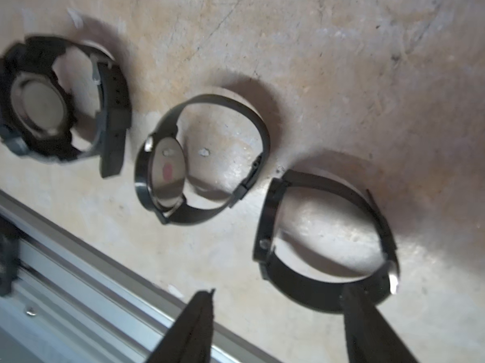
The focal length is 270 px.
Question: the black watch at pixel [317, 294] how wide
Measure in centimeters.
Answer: 6.7 centimeters

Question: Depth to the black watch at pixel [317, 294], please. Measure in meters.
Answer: 0.142 meters

